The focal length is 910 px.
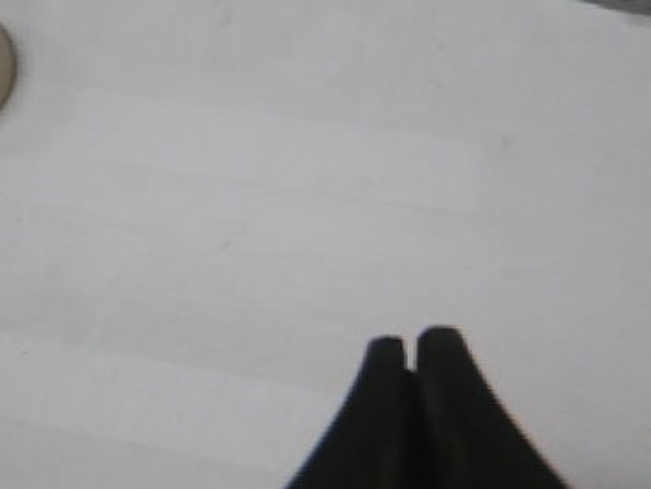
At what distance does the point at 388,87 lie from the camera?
36.4 centimetres

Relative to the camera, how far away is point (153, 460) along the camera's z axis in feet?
1.113

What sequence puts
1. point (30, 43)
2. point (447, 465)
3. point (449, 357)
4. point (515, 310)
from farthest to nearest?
point (30, 43)
point (515, 310)
point (449, 357)
point (447, 465)

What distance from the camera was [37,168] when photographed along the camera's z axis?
372 mm

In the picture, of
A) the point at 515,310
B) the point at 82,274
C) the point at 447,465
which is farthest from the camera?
the point at 82,274

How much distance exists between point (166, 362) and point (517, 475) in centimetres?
27.7

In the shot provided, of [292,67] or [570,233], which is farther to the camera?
[292,67]

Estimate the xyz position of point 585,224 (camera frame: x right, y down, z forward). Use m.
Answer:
(0.099, -0.007, 0.340)

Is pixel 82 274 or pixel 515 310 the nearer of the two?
pixel 515 310

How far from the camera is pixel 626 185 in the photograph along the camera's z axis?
1.120 ft

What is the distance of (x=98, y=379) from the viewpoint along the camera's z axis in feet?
1.143

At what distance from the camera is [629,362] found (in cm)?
32.5

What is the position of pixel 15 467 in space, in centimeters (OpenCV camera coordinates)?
(-10.8, 7.8, 34.4)

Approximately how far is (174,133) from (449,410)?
29.2 centimetres

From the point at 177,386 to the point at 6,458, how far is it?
6.4cm

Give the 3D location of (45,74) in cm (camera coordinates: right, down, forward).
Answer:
(-11.5, -7.0, 38.2)

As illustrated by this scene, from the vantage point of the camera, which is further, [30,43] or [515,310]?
[30,43]

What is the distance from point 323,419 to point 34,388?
0.106 m

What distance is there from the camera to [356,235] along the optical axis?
0.350 meters

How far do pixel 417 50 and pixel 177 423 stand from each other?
6.71 inches

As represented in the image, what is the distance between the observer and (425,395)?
97 mm

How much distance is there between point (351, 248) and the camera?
1.146 ft

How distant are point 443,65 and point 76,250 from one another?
161mm
